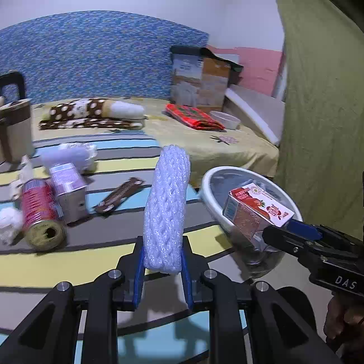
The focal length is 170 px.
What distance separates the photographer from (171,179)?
4.95 inches

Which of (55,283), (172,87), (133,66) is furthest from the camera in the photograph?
(172,87)

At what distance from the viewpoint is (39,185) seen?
16.2cm

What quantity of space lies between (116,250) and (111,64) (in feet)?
4.71

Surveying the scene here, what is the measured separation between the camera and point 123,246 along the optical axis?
182 millimetres

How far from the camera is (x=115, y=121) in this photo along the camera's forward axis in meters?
0.70

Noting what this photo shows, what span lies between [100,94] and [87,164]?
1.26 m

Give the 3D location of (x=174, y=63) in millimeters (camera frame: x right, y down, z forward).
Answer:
(-39, -1034, 1240)

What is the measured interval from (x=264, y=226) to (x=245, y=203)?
3.3 cm

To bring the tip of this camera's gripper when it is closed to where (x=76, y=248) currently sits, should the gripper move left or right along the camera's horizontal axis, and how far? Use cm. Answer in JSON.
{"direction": "left", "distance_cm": 10.7}

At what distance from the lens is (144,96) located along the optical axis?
54.34 inches

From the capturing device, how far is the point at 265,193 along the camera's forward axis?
0.642ft

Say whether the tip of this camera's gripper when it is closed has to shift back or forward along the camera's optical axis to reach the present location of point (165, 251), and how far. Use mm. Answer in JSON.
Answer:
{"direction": "back", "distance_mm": 36}

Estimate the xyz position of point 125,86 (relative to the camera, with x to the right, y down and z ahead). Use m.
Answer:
(-0.450, -0.817, 1.239)

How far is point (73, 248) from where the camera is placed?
6.26 inches

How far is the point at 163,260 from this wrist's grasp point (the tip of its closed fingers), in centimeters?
3.8

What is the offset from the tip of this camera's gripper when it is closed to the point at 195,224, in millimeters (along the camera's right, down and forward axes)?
(34, 15, 116)

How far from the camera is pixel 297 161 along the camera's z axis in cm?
90.7

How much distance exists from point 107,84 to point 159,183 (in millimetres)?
1426

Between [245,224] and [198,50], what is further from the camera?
[198,50]

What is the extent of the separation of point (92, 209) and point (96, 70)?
1.34 meters

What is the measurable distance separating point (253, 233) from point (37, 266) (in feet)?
0.78

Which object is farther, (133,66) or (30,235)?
(133,66)

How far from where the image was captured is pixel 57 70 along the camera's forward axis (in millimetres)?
849

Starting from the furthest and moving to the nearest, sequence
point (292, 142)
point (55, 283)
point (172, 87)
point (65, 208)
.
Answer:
point (172, 87) > point (292, 142) > point (65, 208) > point (55, 283)

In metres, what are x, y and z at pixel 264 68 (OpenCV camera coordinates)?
(0.670, -0.892, 1.024)

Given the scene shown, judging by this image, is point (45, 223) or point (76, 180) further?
point (76, 180)
